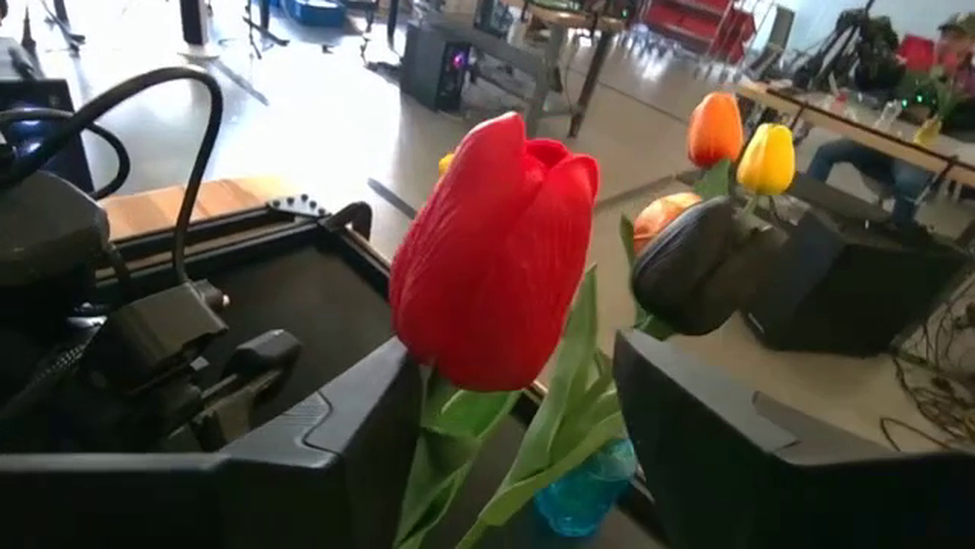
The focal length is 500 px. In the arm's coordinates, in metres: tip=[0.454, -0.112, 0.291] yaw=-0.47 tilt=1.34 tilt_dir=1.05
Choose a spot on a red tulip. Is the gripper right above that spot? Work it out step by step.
Red tulip: at (495, 250)
Where the gripper would land: (531, 354)
Offset right in the picture: about -0.014 m
Offset up in the picture: about -0.004 m
Picture right, in the arm's axes = (cos(yaw), sin(yaw)) = (cos(-0.47), sin(-0.47)) = (0.892, -0.453)
Picture up, in the arm's axes = (-sin(yaw), cos(yaw)) = (0.453, 0.892)
Move = offset right * picture right + offset up * picture up = -0.014 * (0.892, -0.453) + (-0.004) * (0.453, 0.892) = (-0.014, 0.003) m
New position = tip + move = (0.454, -0.112) + (-0.014, 0.003) = (0.440, -0.109) m
Length of the move = sqrt((-0.014)^2 + 0.003^2) = 0.014 m
Lined up (within 0.02 m)? 0.014 < 0.02, so yes
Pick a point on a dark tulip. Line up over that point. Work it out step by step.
Dark tulip: at (693, 267)
Where the gripper would land: (531, 354)
Offset right in the picture: about 0.053 m
Offset up in the picture: about 0.042 m
Picture right, in the arm's axes = (cos(yaw), sin(yaw)) = (cos(-0.47), sin(-0.47)) = (0.892, -0.453)
Picture up, in the arm's axes = (-sin(yaw), cos(yaw)) = (0.453, 0.892)
Move = offset right * picture right + offset up * picture up = 0.053 * (0.892, -0.453) + 0.042 * (0.453, 0.892) = (0.066, 0.013) m
New position = tip + move = (0.454, -0.112) + (0.066, 0.013) = (0.520, -0.099) m
Length of the move = sqrt(0.066^2 + 0.013^2) = 0.067 m
Lined up before the move (within 0.02 m)? 0.067 >= 0.02, so no
